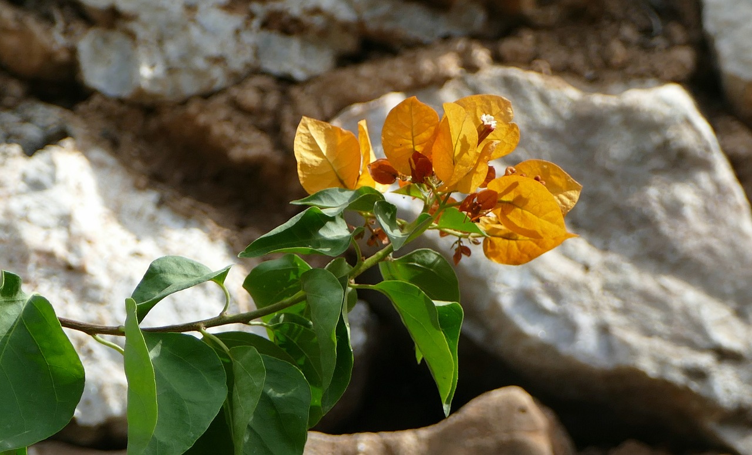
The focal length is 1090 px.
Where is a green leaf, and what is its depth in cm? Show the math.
Pixel: (168, 389)
Edge pixels: (131, 298), (176, 452)
Apparent size = sqrt((176 - 131)^2 + (452 - 298)^2) = 160 px
Physical size: about 5.7 cm
Distance from the camera = focal length * physical size / apparent size = 1090 * 5.7 / 160 = 38.8 cm
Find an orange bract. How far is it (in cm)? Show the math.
Pixel: (408, 132)
Edge pixels: (394, 167), (420, 102)
Apparent size = sqrt((420 - 394)^2 + (167 - 102)^2) = 70 px
Physical size: about 2.7 cm
Distance from the camera = focal length * physical size / apparent size = 1090 * 2.7 / 70 = 42.0 cm
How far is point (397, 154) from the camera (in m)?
0.429
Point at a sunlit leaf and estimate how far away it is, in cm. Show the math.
Pixel: (426, 334)
Edge pixels: (399, 281), (450, 406)
Apparent size = sqrt((450 - 399)^2 + (406 - 281)^2) = 135 px
Physical size: about 5.2 cm
Distance from the camera = focal length * physical size / apparent size = 1090 * 5.2 / 135 = 42.0 cm
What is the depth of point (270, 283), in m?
0.456
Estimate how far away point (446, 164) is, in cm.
41.1
